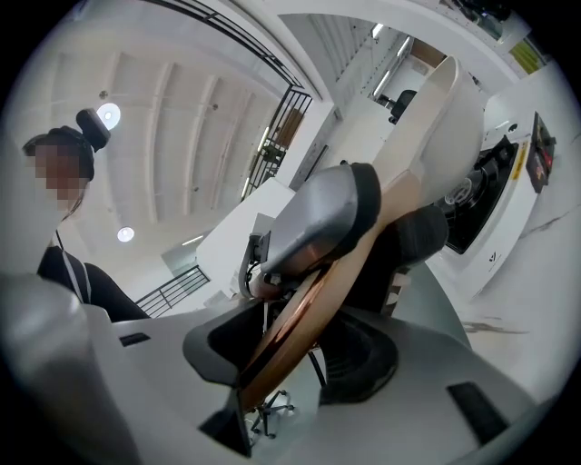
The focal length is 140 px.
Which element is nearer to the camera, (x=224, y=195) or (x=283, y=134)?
(x=283, y=134)

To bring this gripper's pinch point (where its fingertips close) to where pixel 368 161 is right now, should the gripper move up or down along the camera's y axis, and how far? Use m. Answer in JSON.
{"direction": "up", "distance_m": 2.022}

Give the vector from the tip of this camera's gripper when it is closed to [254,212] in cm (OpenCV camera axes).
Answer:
(-59.2, -40.4, 209.0)

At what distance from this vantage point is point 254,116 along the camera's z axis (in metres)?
4.672

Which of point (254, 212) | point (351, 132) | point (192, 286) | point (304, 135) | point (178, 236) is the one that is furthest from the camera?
point (178, 236)

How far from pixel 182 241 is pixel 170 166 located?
3.521m

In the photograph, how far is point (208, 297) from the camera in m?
3.594

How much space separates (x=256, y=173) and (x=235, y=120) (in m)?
2.817

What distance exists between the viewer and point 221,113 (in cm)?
366.9

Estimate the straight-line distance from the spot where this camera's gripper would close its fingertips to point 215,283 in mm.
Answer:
4765

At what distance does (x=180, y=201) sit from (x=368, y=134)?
23.434ft

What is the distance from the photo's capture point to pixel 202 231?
6532 millimetres

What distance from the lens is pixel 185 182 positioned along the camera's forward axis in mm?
4514

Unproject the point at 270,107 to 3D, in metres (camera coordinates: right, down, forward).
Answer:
(-0.886, -5.533, 4.759)

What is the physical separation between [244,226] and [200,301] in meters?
2.983

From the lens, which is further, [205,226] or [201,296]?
[205,226]

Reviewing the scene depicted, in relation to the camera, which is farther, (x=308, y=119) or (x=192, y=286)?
(x=192, y=286)

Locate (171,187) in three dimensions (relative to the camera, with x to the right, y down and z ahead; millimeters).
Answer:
(-4588, -1757, 4123)

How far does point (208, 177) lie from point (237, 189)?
200.9 cm

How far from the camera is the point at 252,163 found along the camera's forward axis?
6316 mm

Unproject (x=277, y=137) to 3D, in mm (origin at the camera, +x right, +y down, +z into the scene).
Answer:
(-354, -2458, 3097)

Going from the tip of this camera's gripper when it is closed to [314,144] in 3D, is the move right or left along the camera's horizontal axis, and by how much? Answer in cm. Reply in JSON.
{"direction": "right", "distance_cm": 54.8}

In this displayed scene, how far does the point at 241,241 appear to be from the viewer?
2.592m

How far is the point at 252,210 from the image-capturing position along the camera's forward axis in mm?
2201

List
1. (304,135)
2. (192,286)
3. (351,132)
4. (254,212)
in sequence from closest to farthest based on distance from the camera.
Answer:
(254,212) < (304,135) < (351,132) < (192,286)

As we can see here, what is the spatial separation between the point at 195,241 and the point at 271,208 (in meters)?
6.066

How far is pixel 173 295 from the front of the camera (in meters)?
3.331
